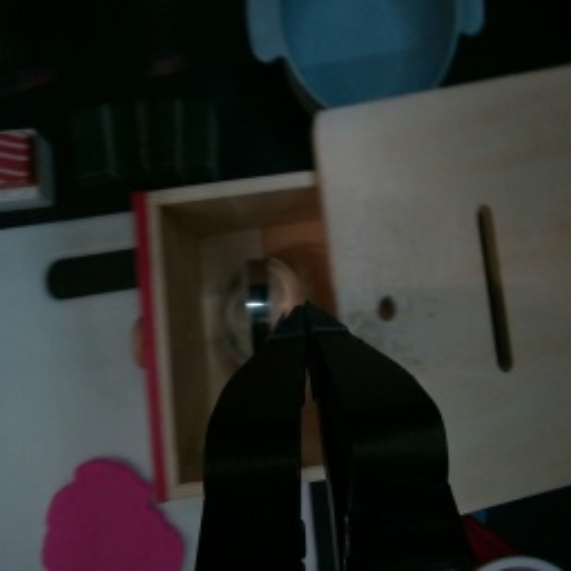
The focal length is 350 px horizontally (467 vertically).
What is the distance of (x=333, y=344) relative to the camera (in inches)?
4.13

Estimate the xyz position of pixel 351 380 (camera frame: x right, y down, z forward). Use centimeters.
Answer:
(1.7, 1.7, 8.6)

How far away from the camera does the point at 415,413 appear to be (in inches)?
2.88

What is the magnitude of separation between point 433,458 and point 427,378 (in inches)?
4.50

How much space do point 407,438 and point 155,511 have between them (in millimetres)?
237

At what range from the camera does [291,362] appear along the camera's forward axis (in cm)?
9.7

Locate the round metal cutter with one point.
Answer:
[264,286]

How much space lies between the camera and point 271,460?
0.231 feet

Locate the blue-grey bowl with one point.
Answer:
(369, 45)

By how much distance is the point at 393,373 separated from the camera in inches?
3.43

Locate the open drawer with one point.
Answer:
(192, 335)

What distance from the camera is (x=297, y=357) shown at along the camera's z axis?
10.0 centimetres

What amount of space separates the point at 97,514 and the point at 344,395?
0.247m

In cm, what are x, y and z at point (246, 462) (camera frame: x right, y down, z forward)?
(-0.7, 2.7, 7.1)

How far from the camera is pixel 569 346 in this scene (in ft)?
0.597

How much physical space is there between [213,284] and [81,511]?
0.154 metres

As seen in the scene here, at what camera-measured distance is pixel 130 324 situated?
259mm
